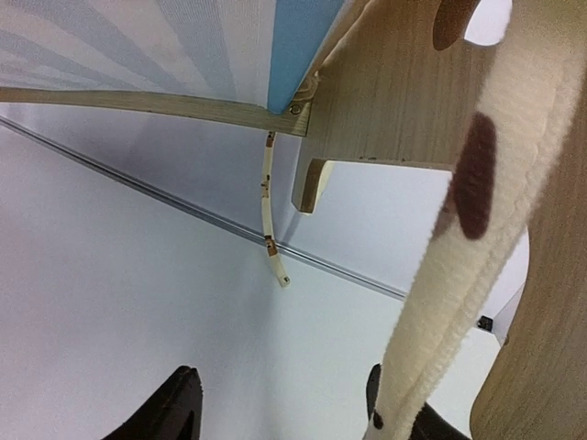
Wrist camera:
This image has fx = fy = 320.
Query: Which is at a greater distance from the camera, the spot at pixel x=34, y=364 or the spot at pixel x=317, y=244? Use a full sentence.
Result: Given the spot at pixel x=34, y=364 and the spot at pixel x=317, y=244, the farther one from the lens is the spot at pixel x=317, y=244.
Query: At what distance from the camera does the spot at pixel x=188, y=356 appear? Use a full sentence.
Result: From the look of it, the spot at pixel x=188, y=356 is 22.7 cm from the camera.
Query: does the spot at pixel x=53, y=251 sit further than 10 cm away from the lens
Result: Yep.
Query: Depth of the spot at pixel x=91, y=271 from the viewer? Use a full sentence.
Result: Along the camera's viewing axis, the spot at pixel x=91, y=271 is 25.4 cm out.
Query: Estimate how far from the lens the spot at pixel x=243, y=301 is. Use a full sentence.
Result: The z-distance from the camera to the spot at pixel x=243, y=301 is 30.9 cm.
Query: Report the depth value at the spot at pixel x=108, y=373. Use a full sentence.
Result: The spot at pixel x=108, y=373 is at a depth of 18.3 cm.
